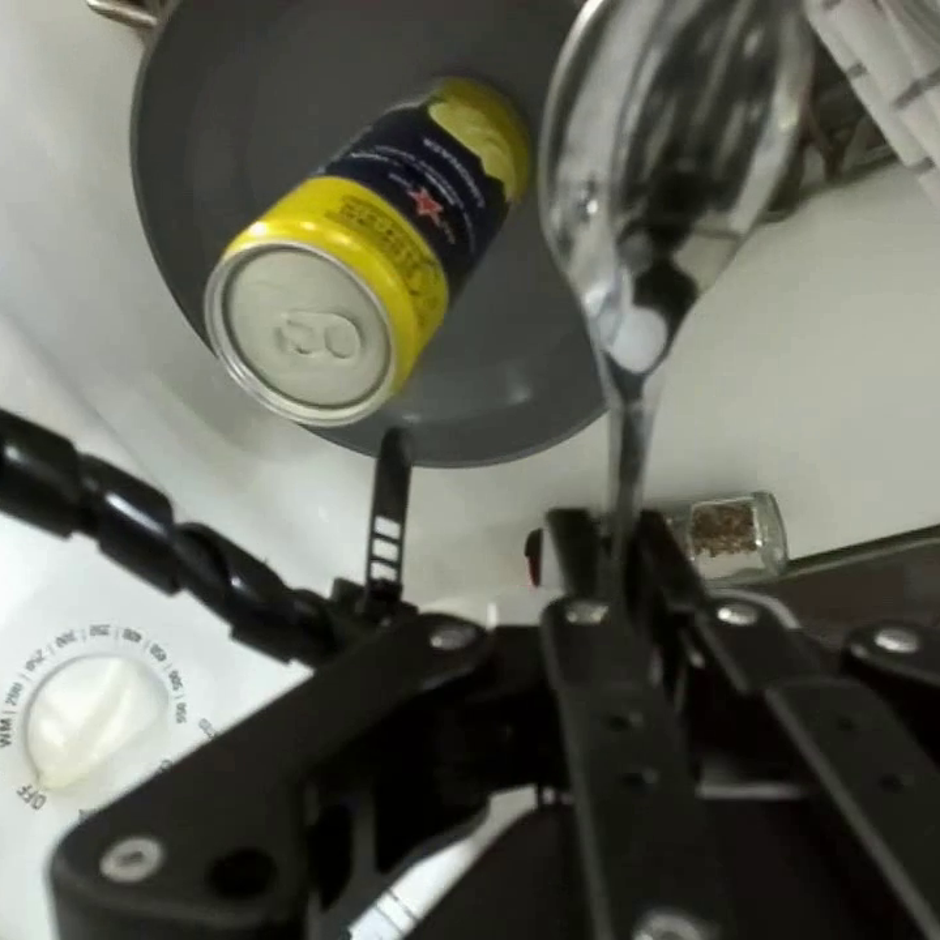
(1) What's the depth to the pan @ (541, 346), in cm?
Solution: 37.8cm
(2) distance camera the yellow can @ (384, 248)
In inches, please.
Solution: 9.6in
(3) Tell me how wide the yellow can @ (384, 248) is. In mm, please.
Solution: 55mm
